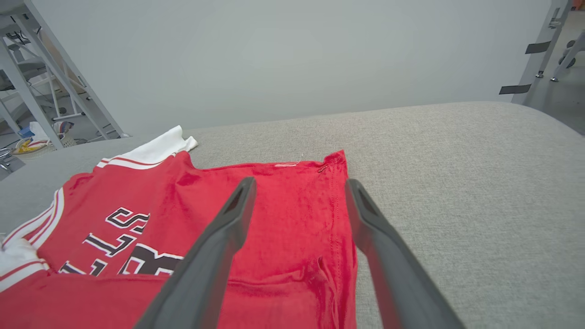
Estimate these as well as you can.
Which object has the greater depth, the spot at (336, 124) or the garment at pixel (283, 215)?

The spot at (336, 124).

